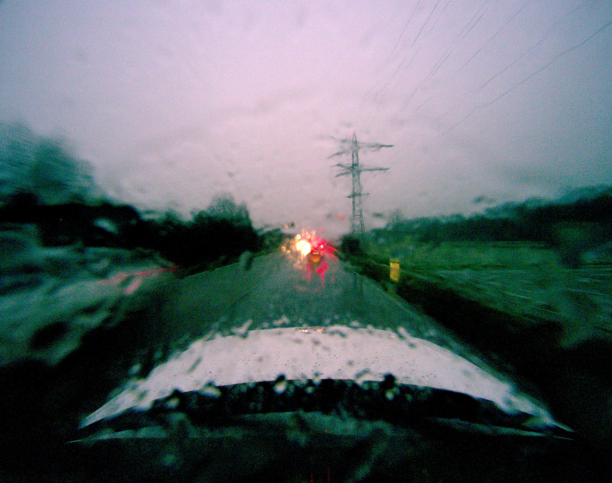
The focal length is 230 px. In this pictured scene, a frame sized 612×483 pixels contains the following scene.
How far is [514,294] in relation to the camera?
13072 mm

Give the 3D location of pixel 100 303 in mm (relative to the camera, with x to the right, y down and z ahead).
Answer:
(-2815, 844, 3073)

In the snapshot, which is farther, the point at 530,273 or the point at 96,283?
the point at 530,273

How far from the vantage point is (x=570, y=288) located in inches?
601

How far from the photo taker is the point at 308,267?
19684 millimetres

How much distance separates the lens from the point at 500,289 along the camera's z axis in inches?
539

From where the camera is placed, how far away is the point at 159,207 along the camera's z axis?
17.5 meters

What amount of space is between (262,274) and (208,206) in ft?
93.3

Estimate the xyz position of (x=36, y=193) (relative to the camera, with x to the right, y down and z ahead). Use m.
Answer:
(-11.97, -2.01, 10.03)

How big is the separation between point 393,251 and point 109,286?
7.86 metres

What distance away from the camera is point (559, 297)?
13.3 m

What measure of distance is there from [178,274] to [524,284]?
22652 millimetres

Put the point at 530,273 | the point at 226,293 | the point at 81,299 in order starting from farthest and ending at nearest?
1. the point at 530,273
2. the point at 226,293
3. the point at 81,299

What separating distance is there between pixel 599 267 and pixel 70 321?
4148 cm

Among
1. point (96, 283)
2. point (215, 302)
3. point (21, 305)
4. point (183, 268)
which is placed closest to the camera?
point (21, 305)

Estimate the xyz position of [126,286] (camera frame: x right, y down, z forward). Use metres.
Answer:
(-2.81, 0.70, 3.50)

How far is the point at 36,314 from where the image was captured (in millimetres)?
2365

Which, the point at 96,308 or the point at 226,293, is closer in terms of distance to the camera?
the point at 96,308

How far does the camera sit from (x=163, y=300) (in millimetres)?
4338

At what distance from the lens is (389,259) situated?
8491mm

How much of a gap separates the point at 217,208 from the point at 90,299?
35065mm

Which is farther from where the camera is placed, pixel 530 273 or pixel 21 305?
pixel 530 273

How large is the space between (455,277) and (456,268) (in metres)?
6.77
